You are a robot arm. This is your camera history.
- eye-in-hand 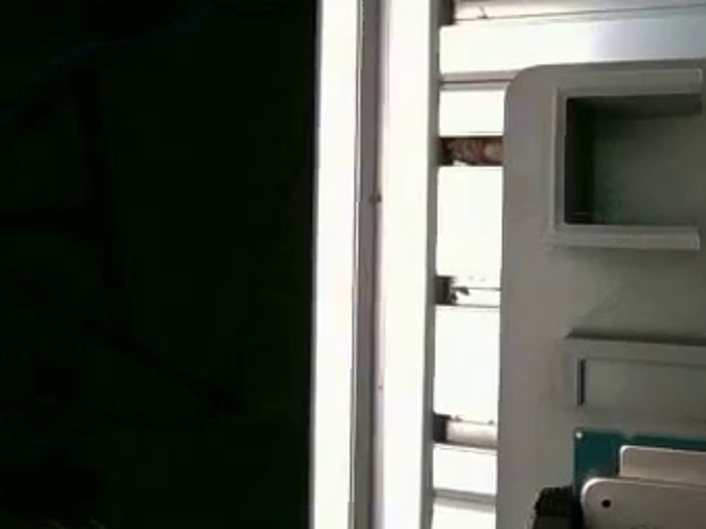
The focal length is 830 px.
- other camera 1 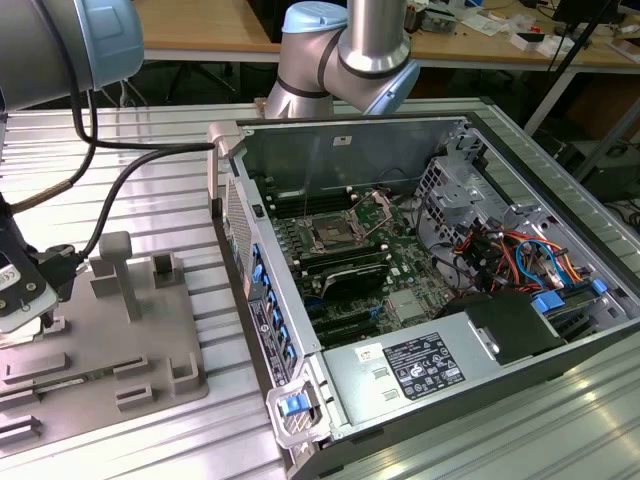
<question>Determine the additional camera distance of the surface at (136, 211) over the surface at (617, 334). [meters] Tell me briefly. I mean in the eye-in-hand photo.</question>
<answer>Just about 0.938 m.</answer>
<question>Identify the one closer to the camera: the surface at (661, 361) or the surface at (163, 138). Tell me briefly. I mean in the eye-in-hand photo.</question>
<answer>Should be the surface at (661, 361).</answer>
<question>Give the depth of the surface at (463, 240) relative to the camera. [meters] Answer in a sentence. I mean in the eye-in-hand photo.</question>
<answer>It's roughly 0.206 m from the lens.</answer>
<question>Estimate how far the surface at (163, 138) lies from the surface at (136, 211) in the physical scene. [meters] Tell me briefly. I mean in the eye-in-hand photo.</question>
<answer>About 0.108 m, straight-line.</answer>
